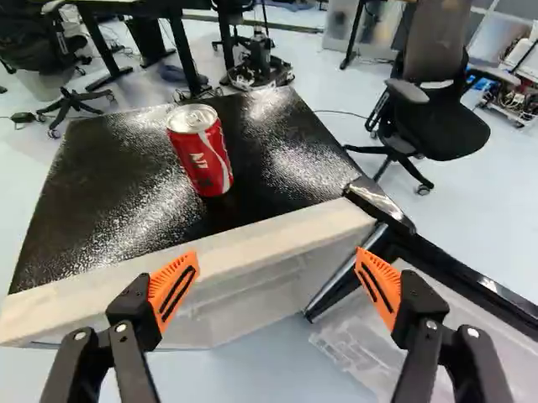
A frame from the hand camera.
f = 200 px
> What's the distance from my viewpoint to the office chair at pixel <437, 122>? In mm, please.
1038 mm
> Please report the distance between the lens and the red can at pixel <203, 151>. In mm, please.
232 mm
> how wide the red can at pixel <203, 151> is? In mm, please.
56 mm
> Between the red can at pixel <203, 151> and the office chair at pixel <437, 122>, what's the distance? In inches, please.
50.9 in
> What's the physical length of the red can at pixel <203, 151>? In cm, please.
11.5 cm
